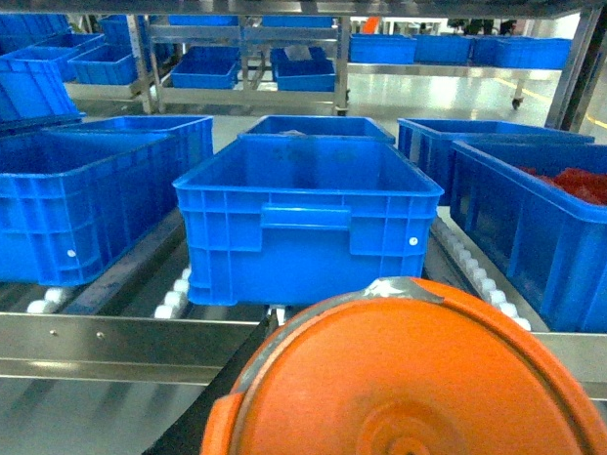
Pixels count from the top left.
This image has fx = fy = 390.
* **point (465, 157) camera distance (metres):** 0.781
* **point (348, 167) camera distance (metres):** 0.852
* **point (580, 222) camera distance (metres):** 0.435
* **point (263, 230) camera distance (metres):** 0.466
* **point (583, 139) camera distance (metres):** 0.850
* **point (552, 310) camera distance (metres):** 0.483
